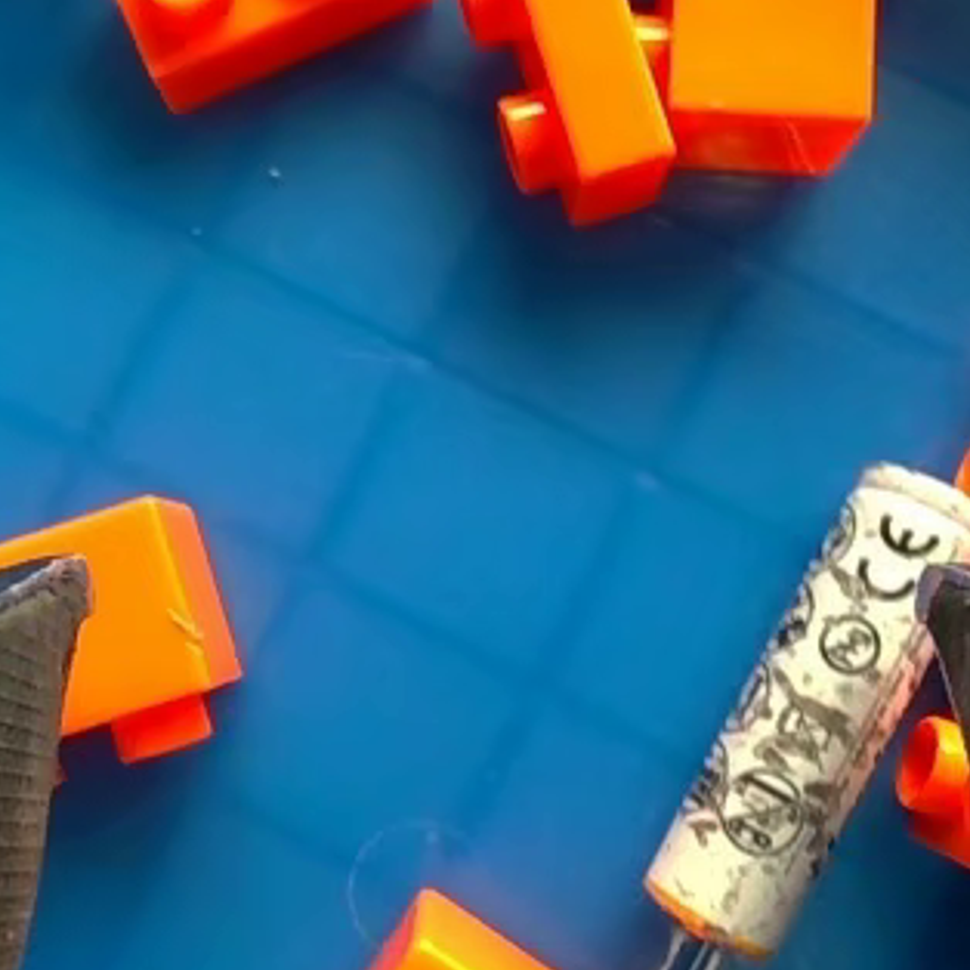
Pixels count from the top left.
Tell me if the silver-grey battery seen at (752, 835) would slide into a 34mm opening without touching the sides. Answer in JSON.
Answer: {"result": true}
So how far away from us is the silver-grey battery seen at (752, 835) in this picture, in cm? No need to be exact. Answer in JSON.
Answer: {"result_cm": 12}
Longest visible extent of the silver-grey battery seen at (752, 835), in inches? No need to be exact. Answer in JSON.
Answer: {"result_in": 2}
